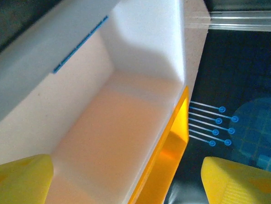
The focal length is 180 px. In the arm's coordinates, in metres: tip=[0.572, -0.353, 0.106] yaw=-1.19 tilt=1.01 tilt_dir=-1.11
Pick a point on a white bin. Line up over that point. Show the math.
White bin: pixel (114, 104)
Going straight down, the gripper lands at: (36, 121)
Gap right in the picture ≈ 0.064 m
Gap up in the picture ≈ -0.003 m
Picture right, in the arm's axes = (cos(yaw), sin(yaw)) = (cos(-1.19), sin(-1.19)) = (0.372, -0.928)
Picture up, in the arm's axes = (-sin(yaw), cos(yaw)) = (0.928, 0.372)
Move = gap right × picture right + gap up × picture up = 0.064 × (0.372, -0.928) + (-0.003) × (0.928, 0.372) = (0.021, -0.061) m
Goal = tip + move = (0.572, -0.353) + (0.021, -0.061) = (0.593, -0.414) m
Distance to move = √(0.021² + (-0.061)²) = 0.065 m
Lined up to begin with (within 0.02 m)? 0.065 ≥ 0.02, so no
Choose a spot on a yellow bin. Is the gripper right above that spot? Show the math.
Yellow bin: pixel (171, 159)
Going straight down, the gripper lands at: (36, 121)
Gap right in the picture ≈ 0.134 m
Gap up in the picture ≈ -0.103 m
Picture right, in the arm's axes = (cos(yaw), sin(yaw)) = (cos(-1.19), sin(-1.19)) = (0.372, -0.928)
Picture up, in the arm's axes = (-sin(yaw), cos(yaw)) = (0.928, 0.372)
Move = gap right × picture right + gap up × picture up = 0.134 × (0.372, -0.928) + (-0.103) × (0.928, 0.372) = (-0.046, -0.163) m
Goal = tip + move = (0.572, -0.353) + (-0.046, -0.163) = (0.526, -0.516) m
Distance to move = √((-0.046)² + (-0.163)²) = 0.169 m
Lined up (within 0.02 m)? 0.169 ≥ 0.02, so no
